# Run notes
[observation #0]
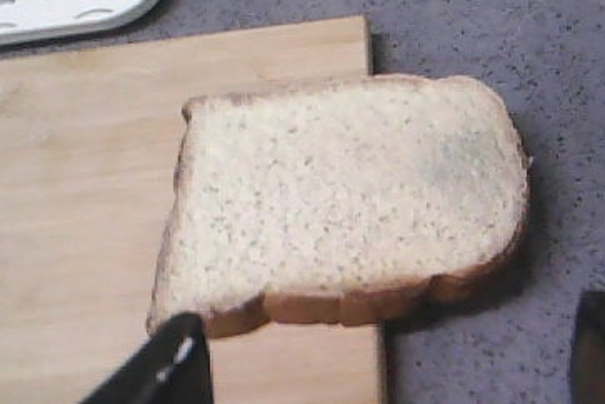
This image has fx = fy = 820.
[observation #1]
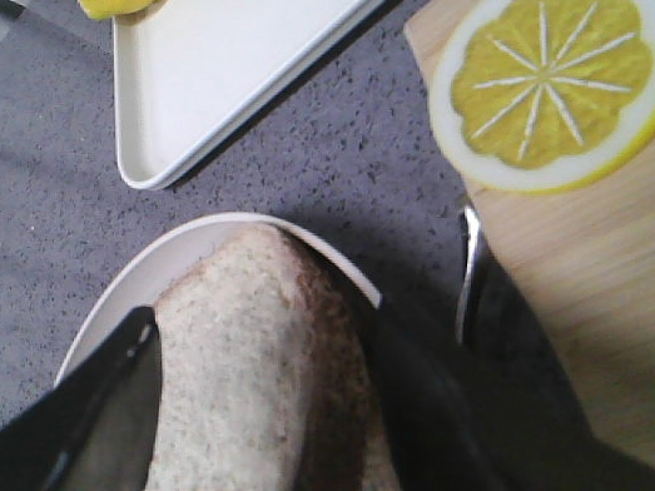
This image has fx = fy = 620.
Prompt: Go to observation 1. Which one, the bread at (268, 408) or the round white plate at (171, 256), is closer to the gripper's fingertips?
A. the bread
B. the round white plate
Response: A. the bread

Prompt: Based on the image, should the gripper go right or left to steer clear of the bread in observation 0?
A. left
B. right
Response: B. right

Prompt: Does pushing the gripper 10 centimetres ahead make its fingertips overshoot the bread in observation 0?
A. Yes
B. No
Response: B. No

